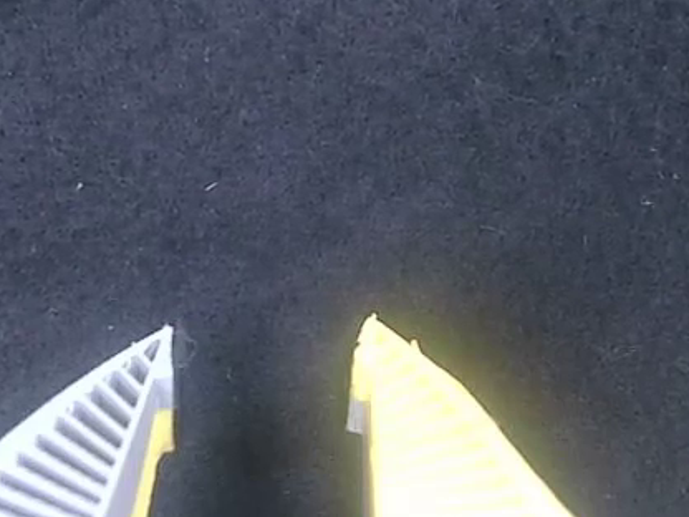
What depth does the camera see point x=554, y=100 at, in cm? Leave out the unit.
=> 17.5
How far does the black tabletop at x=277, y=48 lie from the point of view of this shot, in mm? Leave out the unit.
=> 157
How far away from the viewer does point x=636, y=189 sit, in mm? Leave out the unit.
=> 182
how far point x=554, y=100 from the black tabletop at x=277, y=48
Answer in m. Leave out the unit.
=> 0.064
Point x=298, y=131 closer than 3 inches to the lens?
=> nope
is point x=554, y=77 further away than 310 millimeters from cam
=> nope
